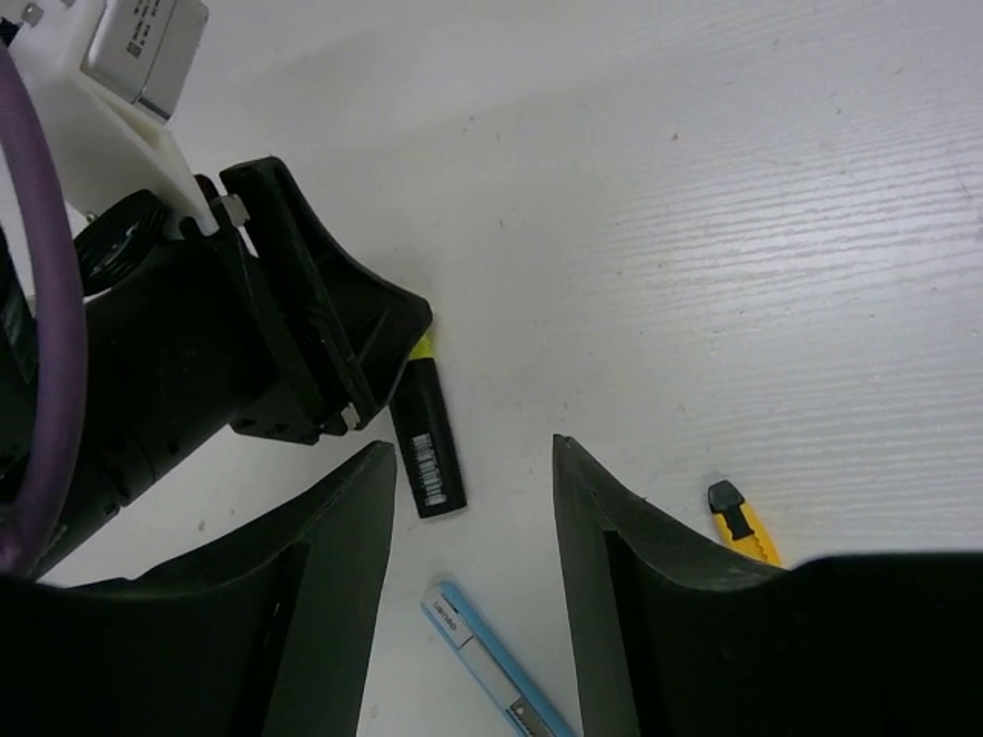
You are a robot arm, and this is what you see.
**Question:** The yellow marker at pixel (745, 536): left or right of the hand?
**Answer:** right

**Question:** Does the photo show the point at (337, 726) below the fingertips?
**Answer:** yes

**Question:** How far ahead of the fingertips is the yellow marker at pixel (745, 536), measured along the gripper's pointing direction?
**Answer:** 20mm

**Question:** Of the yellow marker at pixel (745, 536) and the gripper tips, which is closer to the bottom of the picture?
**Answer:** the yellow marker at pixel (745, 536)

